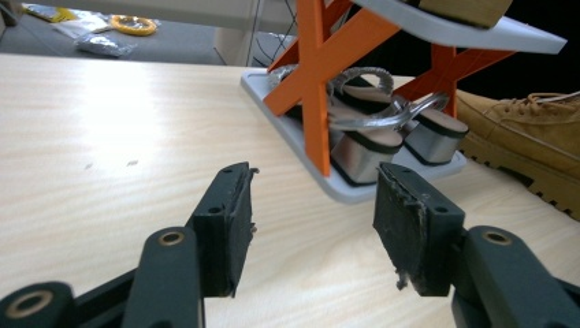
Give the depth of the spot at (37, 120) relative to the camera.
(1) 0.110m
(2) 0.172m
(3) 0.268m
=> (3)
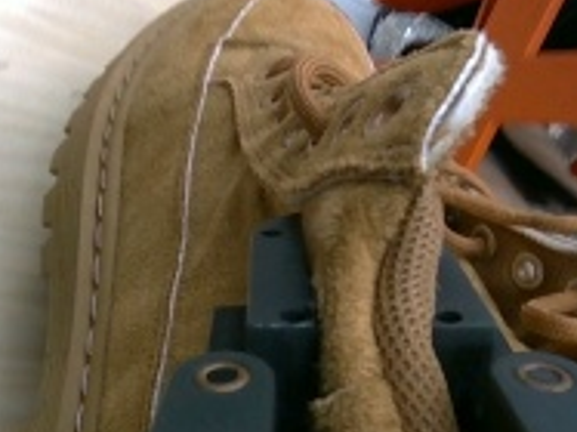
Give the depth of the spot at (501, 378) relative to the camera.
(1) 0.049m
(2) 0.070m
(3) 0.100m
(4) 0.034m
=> (2)
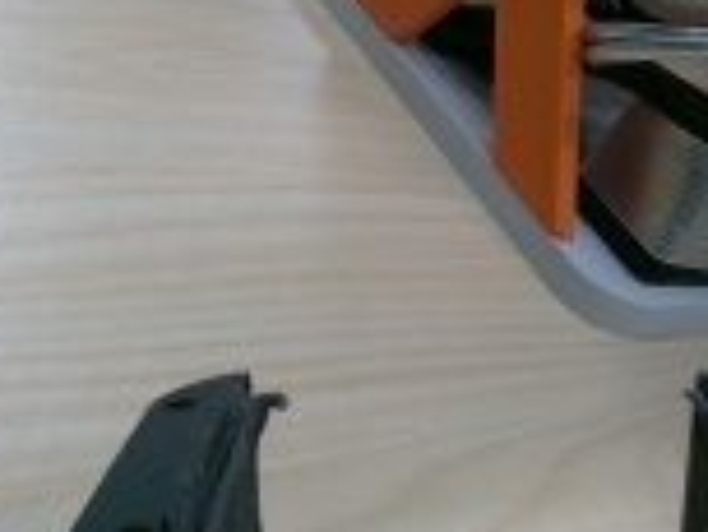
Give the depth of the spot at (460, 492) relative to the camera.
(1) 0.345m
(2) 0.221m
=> (2)
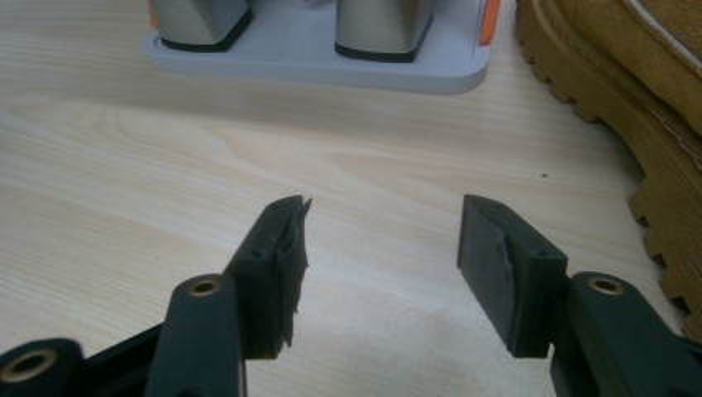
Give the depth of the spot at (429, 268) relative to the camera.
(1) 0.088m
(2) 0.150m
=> (2)
